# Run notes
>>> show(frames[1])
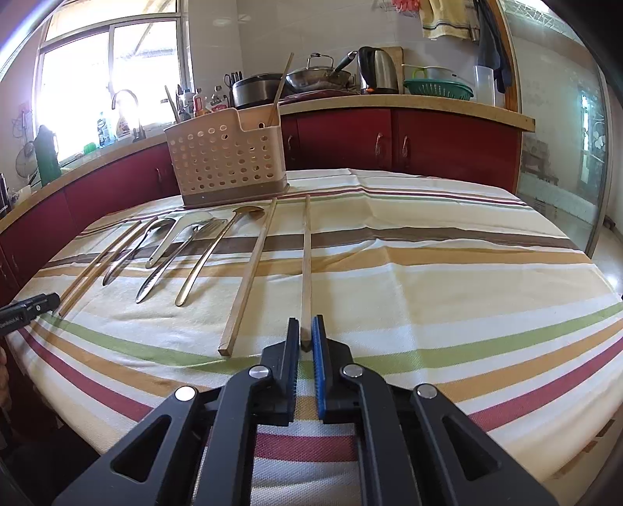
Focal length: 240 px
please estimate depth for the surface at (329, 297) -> 15.1 cm
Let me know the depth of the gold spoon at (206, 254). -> 21.1 cm
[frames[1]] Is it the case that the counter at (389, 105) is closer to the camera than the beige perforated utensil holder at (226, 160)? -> no
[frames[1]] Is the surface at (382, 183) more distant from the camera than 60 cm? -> no
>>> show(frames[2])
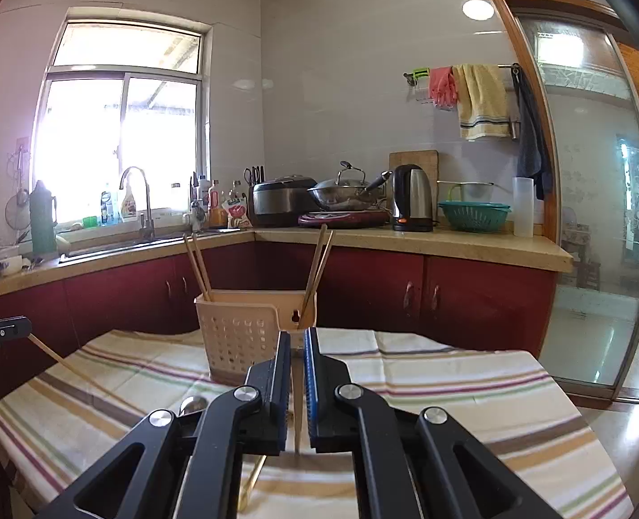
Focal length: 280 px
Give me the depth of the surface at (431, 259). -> 68.5 cm
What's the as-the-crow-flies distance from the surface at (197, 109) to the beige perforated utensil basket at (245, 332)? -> 171.1 cm
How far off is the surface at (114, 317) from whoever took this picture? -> 68.0 cm
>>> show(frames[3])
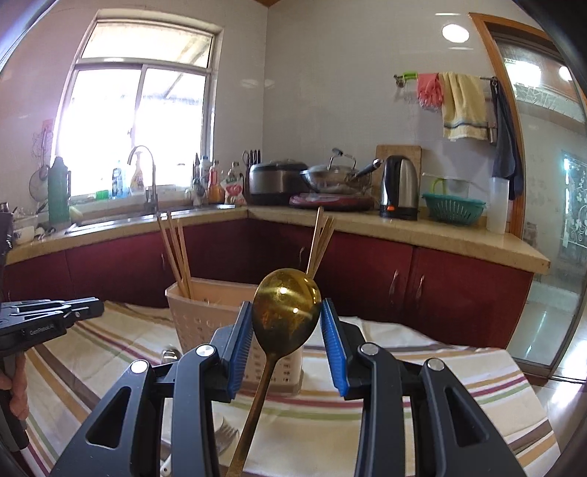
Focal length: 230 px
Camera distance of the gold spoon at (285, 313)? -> 10.9 cm
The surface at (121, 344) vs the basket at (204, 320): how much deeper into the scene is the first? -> 6.3 cm
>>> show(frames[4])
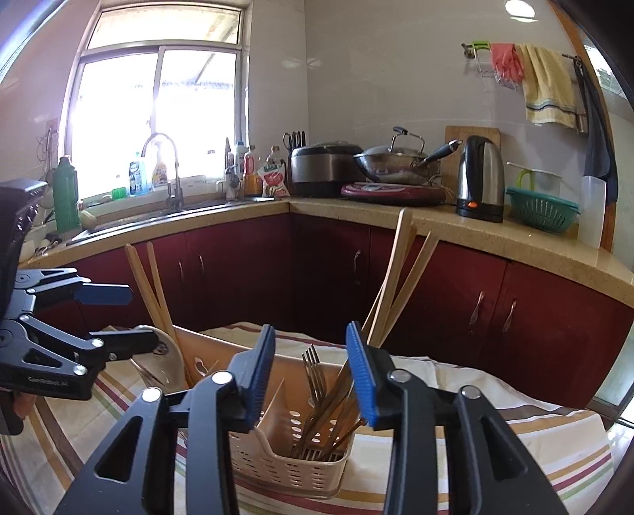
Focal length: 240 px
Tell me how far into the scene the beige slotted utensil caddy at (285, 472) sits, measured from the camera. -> 13.6 cm
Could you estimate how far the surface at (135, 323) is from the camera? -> 58.1 cm
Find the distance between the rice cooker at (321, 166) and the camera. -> 87.4 cm
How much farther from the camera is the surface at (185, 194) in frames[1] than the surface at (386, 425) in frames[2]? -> 28.6 cm
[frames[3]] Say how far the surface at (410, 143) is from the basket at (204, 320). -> 117.4 cm
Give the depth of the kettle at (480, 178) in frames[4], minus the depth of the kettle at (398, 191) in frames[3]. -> -23.4 cm
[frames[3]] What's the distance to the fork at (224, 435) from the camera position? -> 18.2 cm
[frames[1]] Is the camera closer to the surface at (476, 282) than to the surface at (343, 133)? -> yes
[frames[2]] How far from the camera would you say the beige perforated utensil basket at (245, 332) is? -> 37.8 cm
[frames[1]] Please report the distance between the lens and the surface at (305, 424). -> 8.5 cm
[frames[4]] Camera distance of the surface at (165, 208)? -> 101.3 cm
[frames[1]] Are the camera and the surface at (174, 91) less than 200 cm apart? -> yes
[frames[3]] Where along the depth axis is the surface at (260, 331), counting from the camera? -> 10.8 cm
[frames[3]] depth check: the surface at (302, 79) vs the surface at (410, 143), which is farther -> the surface at (302, 79)
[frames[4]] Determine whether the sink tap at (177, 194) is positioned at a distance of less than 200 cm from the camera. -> yes
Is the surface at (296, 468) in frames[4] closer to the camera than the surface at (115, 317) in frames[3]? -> yes
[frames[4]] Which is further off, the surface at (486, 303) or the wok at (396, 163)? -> the wok at (396, 163)
